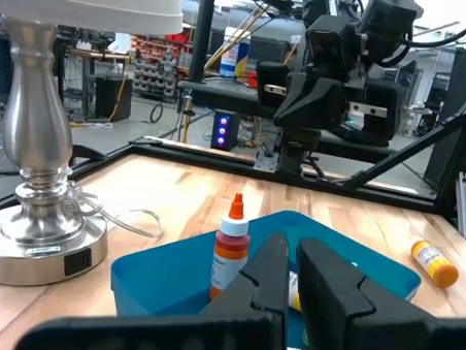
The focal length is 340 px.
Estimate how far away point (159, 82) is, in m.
4.710
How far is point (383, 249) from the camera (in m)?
0.635
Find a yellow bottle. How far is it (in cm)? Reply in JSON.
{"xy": [440, 268], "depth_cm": 52.1}
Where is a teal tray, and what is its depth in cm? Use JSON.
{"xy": [161, 275], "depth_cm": 33.7}
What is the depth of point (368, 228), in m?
0.720
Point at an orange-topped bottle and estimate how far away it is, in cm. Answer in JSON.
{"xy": [232, 239], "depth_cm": 31.9}
